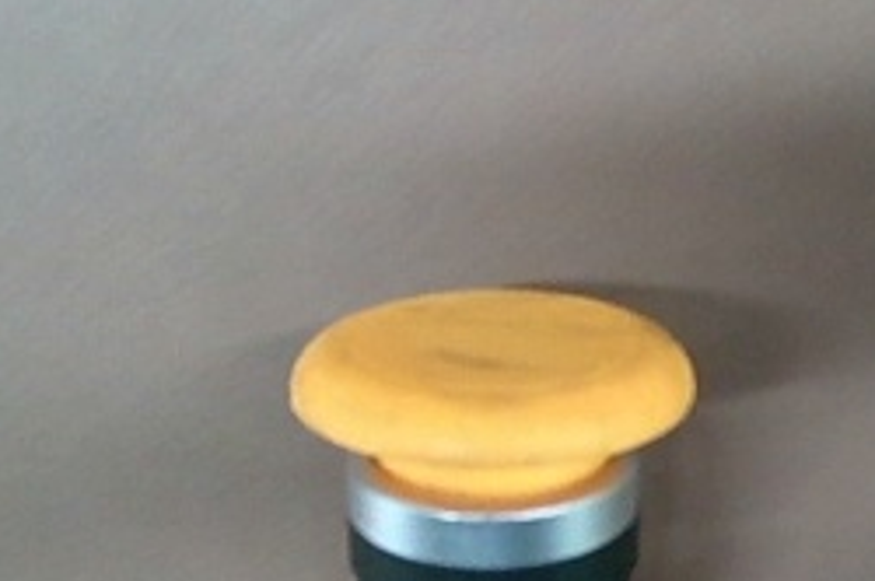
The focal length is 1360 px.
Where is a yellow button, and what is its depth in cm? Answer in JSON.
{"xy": [488, 397], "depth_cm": 11.7}
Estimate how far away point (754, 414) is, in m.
0.16
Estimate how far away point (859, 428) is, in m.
0.16
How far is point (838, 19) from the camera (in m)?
0.15
